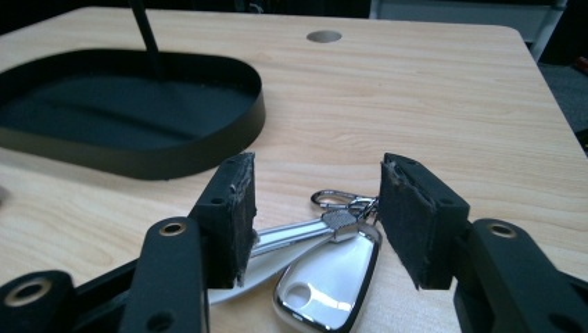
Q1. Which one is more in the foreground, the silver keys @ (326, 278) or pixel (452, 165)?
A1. the silver keys @ (326, 278)

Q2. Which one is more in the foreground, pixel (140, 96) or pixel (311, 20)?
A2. pixel (140, 96)

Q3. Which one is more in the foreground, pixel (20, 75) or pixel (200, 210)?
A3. pixel (200, 210)

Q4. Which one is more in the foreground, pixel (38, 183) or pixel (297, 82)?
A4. pixel (38, 183)

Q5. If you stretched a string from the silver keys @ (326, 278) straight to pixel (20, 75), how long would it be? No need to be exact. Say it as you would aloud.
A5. forty centimetres

